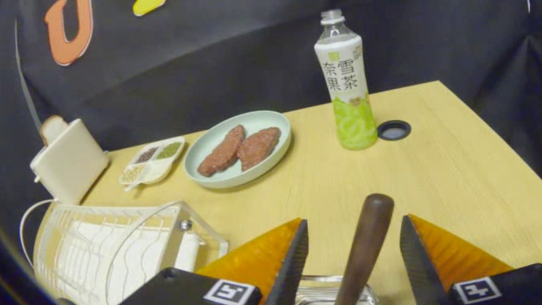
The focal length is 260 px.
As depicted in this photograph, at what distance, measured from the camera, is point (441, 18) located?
416mm

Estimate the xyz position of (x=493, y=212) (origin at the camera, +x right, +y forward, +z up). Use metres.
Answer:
(0.213, 0.182, -0.082)

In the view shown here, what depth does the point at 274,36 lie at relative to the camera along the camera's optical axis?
531 mm

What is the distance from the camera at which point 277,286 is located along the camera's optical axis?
0.092 m

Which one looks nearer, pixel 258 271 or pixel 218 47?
pixel 258 271

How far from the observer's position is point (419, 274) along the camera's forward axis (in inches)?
3.54

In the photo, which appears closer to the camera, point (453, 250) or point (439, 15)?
point (453, 250)

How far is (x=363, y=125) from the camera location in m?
0.325

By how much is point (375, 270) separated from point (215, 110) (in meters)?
0.582

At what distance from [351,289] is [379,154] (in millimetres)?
251

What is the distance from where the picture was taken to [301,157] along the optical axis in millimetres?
393

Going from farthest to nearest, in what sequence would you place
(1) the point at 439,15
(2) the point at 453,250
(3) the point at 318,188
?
1. (1) the point at 439,15
2. (3) the point at 318,188
3. (2) the point at 453,250

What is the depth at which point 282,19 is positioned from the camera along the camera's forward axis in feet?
1.651

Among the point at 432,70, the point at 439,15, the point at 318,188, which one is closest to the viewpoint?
the point at 318,188

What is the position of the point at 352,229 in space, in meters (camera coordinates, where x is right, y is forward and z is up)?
(0.080, 0.254, -0.096)

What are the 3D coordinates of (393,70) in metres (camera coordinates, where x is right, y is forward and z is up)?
(0.281, 0.528, 0.223)

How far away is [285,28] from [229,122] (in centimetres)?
26.7

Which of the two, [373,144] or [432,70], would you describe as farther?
[432,70]

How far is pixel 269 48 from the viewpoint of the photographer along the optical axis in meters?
0.550

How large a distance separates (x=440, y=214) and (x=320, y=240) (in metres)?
0.130

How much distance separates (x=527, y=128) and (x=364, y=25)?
0.590 metres

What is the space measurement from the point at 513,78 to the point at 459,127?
1.367 ft

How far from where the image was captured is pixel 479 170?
22.9 cm
